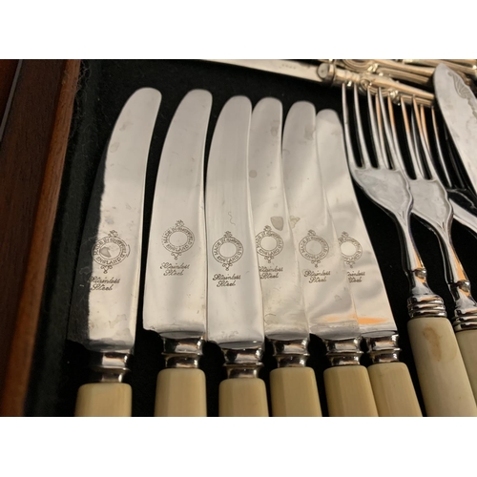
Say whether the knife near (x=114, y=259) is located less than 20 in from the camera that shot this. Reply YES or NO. YES.
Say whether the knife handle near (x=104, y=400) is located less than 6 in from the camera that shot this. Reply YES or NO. NO.
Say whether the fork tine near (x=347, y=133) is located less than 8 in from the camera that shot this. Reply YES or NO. NO.
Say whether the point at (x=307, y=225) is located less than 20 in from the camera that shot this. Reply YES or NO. YES.
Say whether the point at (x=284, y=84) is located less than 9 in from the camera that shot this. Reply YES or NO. NO.
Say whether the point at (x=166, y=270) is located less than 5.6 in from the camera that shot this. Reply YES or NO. NO.
